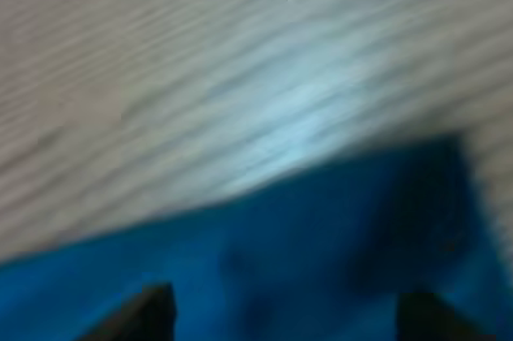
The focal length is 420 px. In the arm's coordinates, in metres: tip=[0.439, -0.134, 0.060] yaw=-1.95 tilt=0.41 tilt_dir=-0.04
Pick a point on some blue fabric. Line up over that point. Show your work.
Blue fabric: at (301, 255)
Spot straight below the gripper: (309, 235)
Error right in the picture ≈ -0.003 m
Error up in the picture ≈ -0.008 m
Picture right, in the arm's axes = (cos(yaw), sin(yaw)) = (cos(-1.95), sin(-1.95)) = (-0.370, -0.929)
Picture up, in the arm's axes = (-sin(yaw), cos(yaw)) = (0.929, -0.370)
Move = error right × picture right + error up × picture up = -0.003 × (-0.370, -0.929) + (-0.008) × (0.929, -0.370) = (-0.006, 0.006) m
Goal = tip + move = (0.439, -0.134) + (-0.006, 0.006) = (0.433, -0.128) m
Length of the move = √((-0.006)² + 0.006²) = 0.008 m
Lined up to begin with (within 0.02 m)? 0.008 < 0.02, so yes
